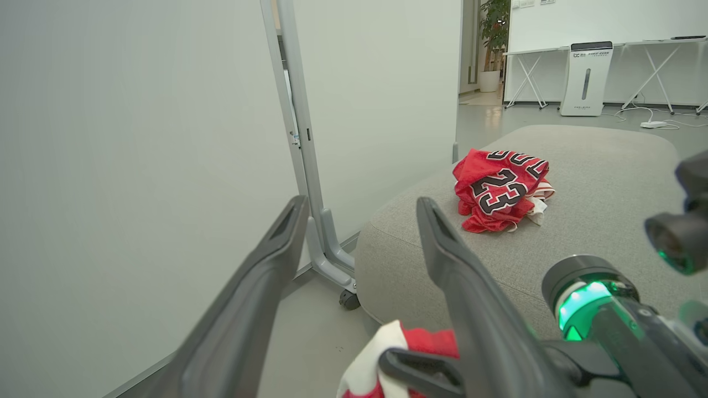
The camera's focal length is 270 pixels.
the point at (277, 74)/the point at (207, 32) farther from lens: The point at (277, 74).
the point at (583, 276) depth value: 0.14 metres.
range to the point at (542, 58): 3.13 metres.
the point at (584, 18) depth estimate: 2.70 metres.
